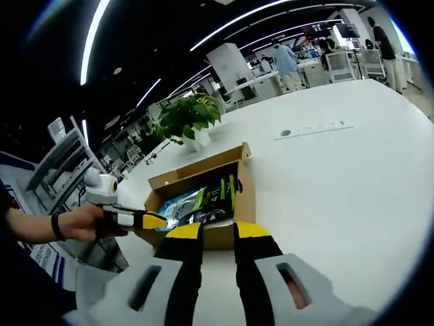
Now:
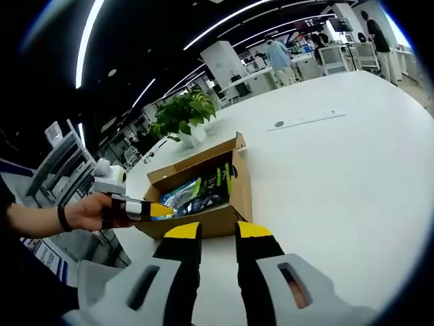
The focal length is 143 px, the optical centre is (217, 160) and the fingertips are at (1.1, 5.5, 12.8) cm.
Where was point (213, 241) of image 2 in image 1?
[215, 254]
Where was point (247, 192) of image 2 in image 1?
[252, 205]
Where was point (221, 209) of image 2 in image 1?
[224, 226]
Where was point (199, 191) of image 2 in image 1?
[202, 202]
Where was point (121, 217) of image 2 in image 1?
[114, 228]
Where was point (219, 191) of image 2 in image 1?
[223, 205]
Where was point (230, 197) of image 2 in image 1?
[234, 214]
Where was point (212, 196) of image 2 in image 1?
[215, 210]
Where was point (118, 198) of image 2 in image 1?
[110, 210]
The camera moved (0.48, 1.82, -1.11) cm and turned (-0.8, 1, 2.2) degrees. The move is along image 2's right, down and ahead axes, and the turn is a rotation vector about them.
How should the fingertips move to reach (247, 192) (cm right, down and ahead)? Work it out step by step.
In image 1: (252, 205)
Lens distortion: small
Without the rotation = (252, 205) rotated by (0.8, -1, -2.2) degrees = (251, 201)
Shift in y = 201 - 192 = 9 px, too small to triangulate
Estimated depth ≈ 28.3 cm
Right of the camera ≈ 6.1 cm
Down from the camera ≈ 6.6 cm
From the fingertips = (right, down, depth) - fingertips = (6.1, 6.6, 28.3) - (1.1, 5.5, 12.8) = (5.0, 1.1, 15.5) cm
If I closed now, would that point be between the fingertips? no
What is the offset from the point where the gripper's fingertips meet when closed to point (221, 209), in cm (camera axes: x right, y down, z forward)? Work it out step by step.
In image 1: (224, 226)
Lens distortion: too large to triangulate
Estimated depth ≈ 20.0 cm
Right of the camera ≈ 0.5 cm
Down from the camera ≈ 7.2 cm
From the fingertips = (right, down, depth) - fingertips = (0.5, 7.2, 20.0) - (1.1, 5.5, 12.8) = (-0.6, 1.7, 7.2) cm
If I closed now, would that point be between the fingertips? no
